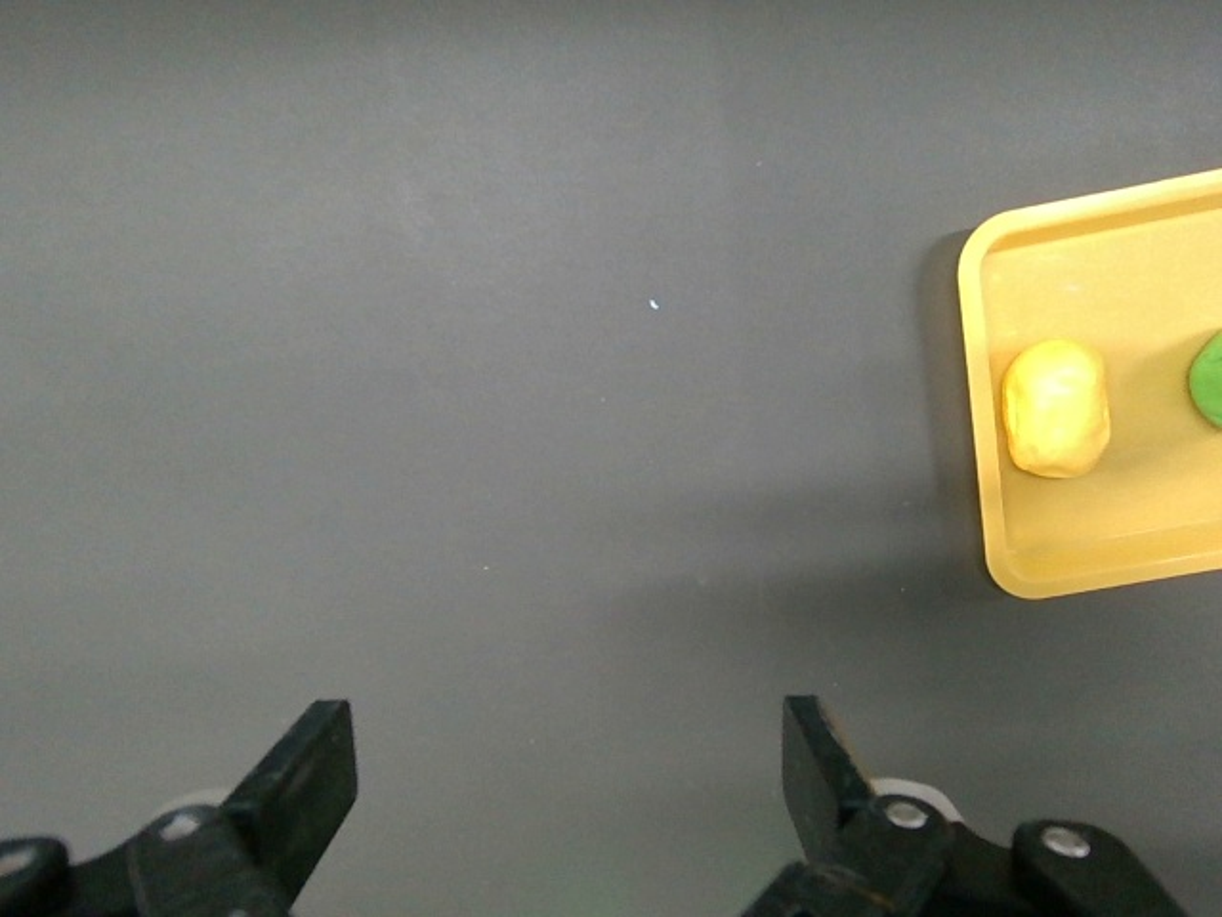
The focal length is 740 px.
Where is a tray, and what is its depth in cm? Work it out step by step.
Position in the image: (1114, 272)
Edges: (1087, 198), (1124, 582)
Apparent size = sqrt((1124 - 1087)^2 + (582 - 198)^2) = 386 px
True size: about 26.5 cm
Depth = focal length * true size / apparent size = 740 * 26.5 / 386 = 50.8 cm
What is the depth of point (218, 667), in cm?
57.2
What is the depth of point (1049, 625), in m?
0.548
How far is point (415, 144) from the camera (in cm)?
49.4
